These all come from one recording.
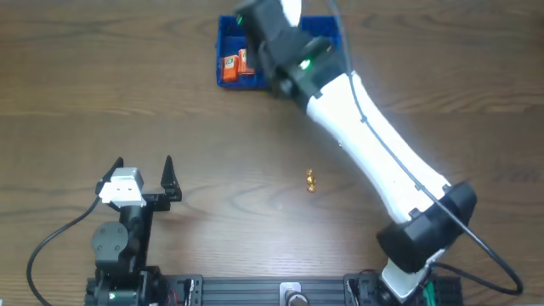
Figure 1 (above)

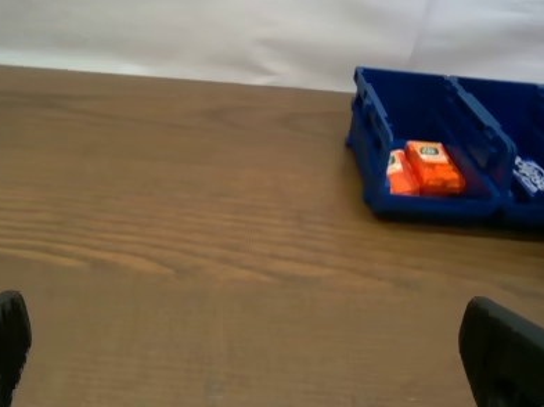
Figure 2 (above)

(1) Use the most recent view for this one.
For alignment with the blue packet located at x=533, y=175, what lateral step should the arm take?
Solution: 25.9 centimetres to the right, approximately.
